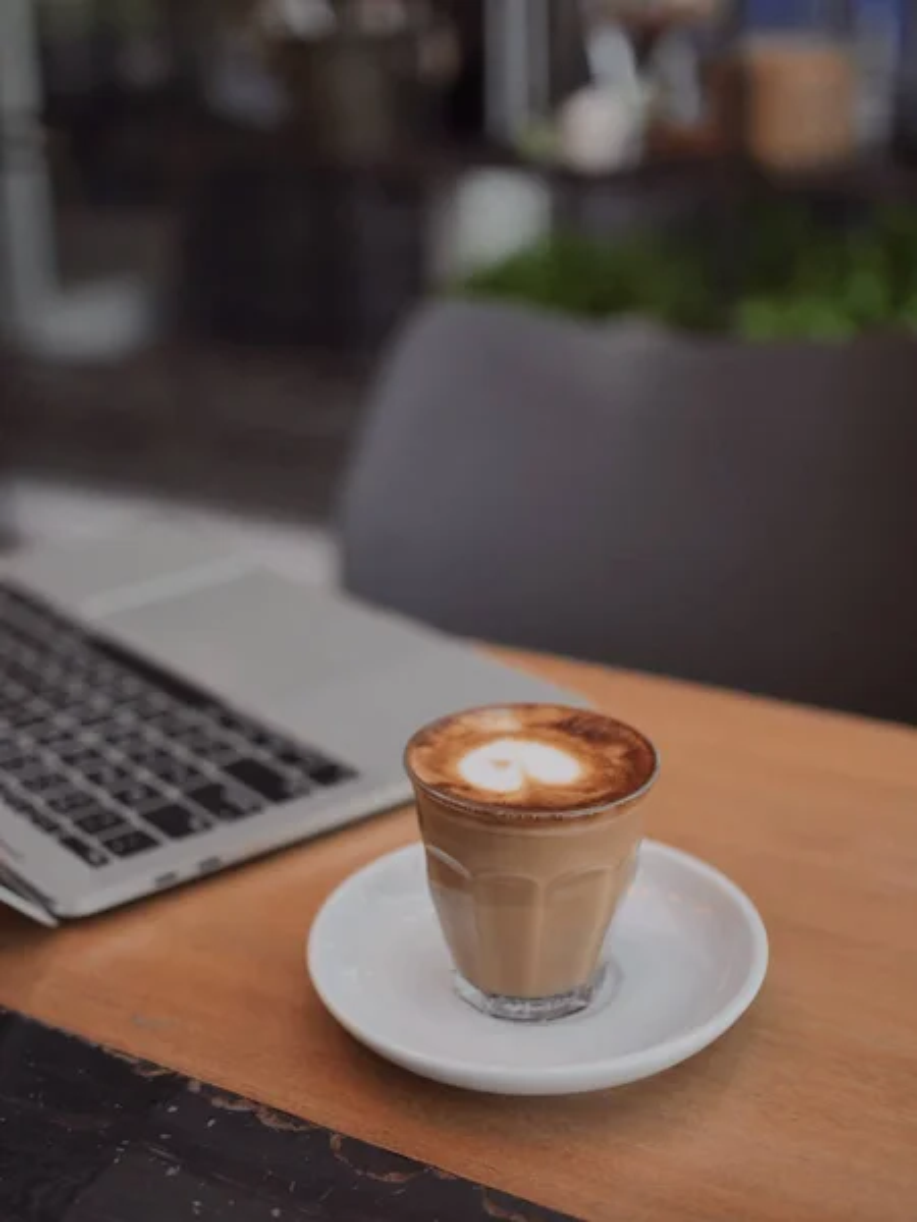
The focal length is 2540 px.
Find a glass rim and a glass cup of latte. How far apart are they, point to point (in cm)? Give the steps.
Glass rim: at (530, 811), depth ≈ 78.2 cm
Glass cup of latte: at (528, 848), depth ≈ 78.7 cm
Gap across the image ≈ 1.2 cm
Depth gap = 78.7 − 78.2 = 0.5 cm
Straight-line distance = √(gap across the image² + depth gap²) = √(1.2² + 0.5²) = 1.3 cm
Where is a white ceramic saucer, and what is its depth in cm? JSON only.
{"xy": [589, 1049], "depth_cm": 78.7}
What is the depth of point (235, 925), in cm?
86.8
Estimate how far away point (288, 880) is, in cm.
89.4
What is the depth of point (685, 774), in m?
0.98
